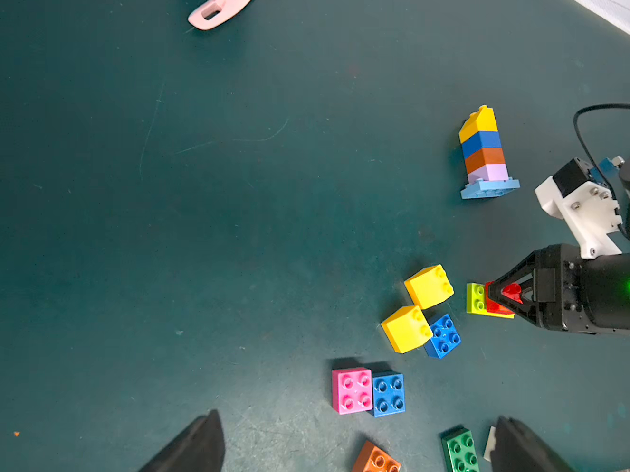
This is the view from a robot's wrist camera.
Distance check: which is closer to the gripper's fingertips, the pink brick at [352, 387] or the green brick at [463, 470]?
the pink brick
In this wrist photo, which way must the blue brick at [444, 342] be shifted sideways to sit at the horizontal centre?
left
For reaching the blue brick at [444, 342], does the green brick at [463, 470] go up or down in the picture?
up
